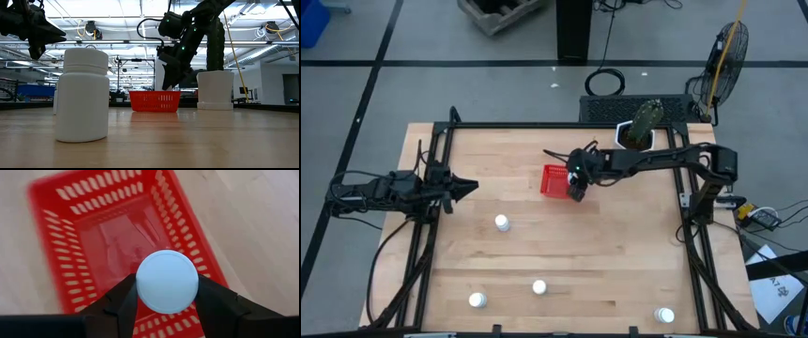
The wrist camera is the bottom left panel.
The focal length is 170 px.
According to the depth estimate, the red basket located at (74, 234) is 0.17 metres from the camera.
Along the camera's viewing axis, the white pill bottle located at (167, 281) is 0.10 metres out.
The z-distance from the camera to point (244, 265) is 0.18 metres.
